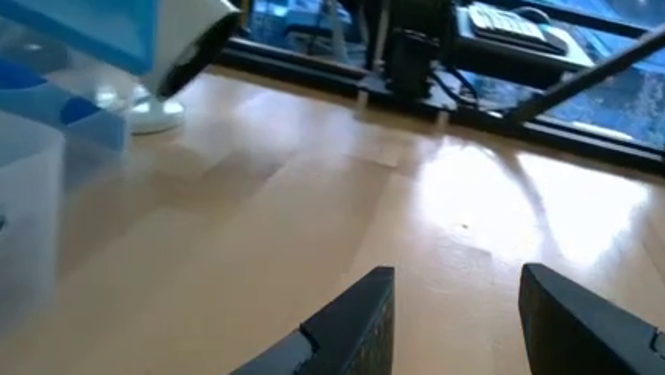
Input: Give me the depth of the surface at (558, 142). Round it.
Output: 66 centimeters
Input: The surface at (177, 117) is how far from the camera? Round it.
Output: 51 centimeters
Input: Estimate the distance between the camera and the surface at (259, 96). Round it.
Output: 65 centimeters
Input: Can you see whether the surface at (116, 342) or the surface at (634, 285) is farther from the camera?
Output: the surface at (634, 285)
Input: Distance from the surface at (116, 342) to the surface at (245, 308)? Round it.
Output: 7 centimeters
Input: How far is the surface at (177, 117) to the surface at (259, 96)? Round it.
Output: 16 centimeters
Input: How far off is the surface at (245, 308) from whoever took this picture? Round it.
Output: 29 centimeters
